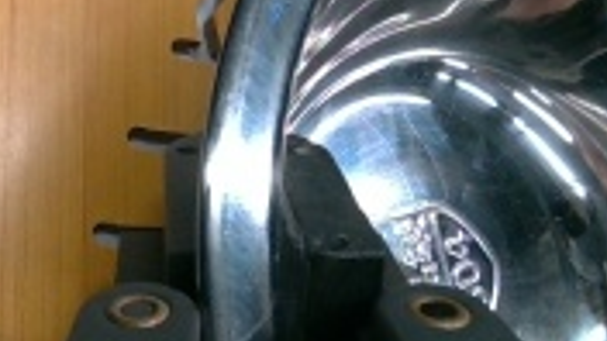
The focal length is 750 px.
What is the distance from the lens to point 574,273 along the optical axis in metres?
0.15

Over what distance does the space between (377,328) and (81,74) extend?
0.203 feet

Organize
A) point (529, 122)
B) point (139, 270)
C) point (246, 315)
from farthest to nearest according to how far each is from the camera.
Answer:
point (529, 122) > point (139, 270) > point (246, 315)

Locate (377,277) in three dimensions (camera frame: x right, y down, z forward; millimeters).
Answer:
(7, 11, 78)

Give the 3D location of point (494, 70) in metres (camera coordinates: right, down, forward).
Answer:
(0.035, -0.019, 0.148)

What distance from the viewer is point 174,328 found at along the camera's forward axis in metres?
0.07

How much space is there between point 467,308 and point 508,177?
0.07m

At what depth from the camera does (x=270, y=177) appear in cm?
7.6

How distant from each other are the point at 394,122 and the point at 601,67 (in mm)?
45

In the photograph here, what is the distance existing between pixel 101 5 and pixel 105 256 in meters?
0.04

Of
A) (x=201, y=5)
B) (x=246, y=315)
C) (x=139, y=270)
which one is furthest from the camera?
(x=201, y=5)

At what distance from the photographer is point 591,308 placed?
0.15 meters

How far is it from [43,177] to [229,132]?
43 mm

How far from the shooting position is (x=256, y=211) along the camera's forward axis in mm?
75

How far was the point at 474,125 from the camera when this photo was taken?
0.15 meters

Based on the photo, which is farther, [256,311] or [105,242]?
[105,242]

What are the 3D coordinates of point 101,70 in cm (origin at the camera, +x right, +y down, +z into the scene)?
(-3.1, -1.6, 11.3)

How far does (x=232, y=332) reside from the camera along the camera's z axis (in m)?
0.07

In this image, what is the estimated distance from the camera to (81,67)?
0.11 meters

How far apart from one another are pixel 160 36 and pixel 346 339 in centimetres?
6.2

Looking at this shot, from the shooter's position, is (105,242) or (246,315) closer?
(246,315)

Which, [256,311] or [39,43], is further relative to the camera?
[39,43]

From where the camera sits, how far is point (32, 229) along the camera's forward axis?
0.10m
